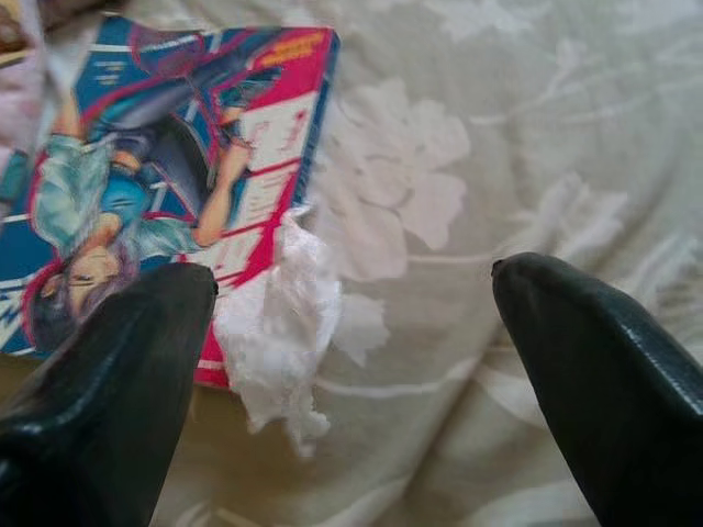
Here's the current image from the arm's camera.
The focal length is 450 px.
Q1. Please determine how far apart point (447, 67) and point (498, 69) are. Measure in inches.
A1. 1.1in

Q2. The crumpled white tissue seen at (276, 329) and point (447, 67): which one is nearer to the camera?
A2. The crumpled white tissue seen at (276, 329)

Q3. Point (381, 422) and point (498, 69): which of them is farther from the lens?
A3. Point (498, 69)

Q4. Between point (391, 230) and point (300, 481), what's closest to the camera?
A4. Point (300, 481)

Q5. Point (235, 374): less than 3.1in from camera? Answer yes or no.
A5. No

